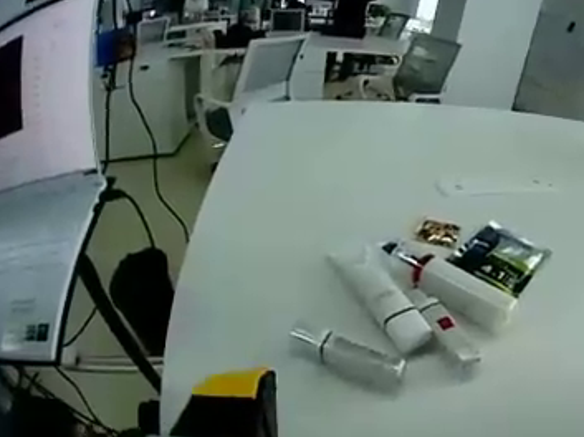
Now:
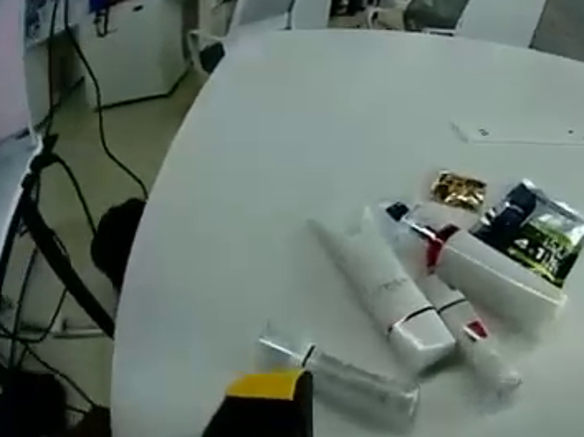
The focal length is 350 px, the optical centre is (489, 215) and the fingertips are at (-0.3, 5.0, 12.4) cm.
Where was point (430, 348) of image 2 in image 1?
[414, 335]
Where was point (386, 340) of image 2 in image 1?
[382, 329]
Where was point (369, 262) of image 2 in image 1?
[369, 280]
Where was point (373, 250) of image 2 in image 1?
[372, 273]
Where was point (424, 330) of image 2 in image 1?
[409, 323]
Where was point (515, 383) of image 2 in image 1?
[474, 359]
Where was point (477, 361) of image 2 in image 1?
[446, 344]
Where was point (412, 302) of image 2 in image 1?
[401, 304]
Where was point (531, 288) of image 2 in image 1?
[490, 298]
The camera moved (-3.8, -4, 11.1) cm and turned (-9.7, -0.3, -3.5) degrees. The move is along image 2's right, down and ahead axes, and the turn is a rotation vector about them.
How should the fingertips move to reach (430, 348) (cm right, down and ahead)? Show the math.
Match in image 1: (414, 335)
Lens distortion: small
With the camera's turn undone = (414, 335) rotated by (9.7, 0.3, 3.5) degrees = (414, 267)
Parallax in y = 267 - 348 = -81 px
Pixels from centre = 267 - 215 = 52 px
Depth = (focal length × move down - pixels from centre × move ahead) / parallax = (350 × (-4) - 52 × 11.1) / (-81) = (-1400 - 577.2) / (-81) = -1977.2 / (-81) = 24.4 cm
Right of the camera ≈ -4.4 cm
Down from the camera ≈ 9.9 cm
From the fingertips = (right, down, depth) - fingertips = (-4.4, 9.9, 24.4) - (-0.3, 5.0, 12.4) = (-4.1, 4.9, 12.0) cm
Would the fingertips close on that exact spot? no
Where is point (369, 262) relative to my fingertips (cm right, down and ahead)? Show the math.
Match in image 1: (369, 280)
Lens distortion: small
With the camera's turn undone = (369, 280) rotated by (9.7, 0.3, 3.5) degrees = (371, 213)
Parallax in y = 213 - 262 = -49 px
Pixels from centre = 213 - 215 = -2 px
Depth = (focal length × move down - pixels from centre × move ahead) / parallax = (350 × (-4) - (-2) × 11.1) / (-49) = (-1400 - (-22.2)) / (-49) = -1377.8 / (-49) = 28.1 cm
Right of the camera ≈ -10.2 cm
Down from the camera ≈ 4.0 cm
From the fingertips = (right, down, depth) - fingertips = (-10.2, 4.0, 28.1) - (-0.3, 5.0, 12.4) = (-9.9, -1.0, 15.7) cm
Would the fingertips close on that exact spot? no
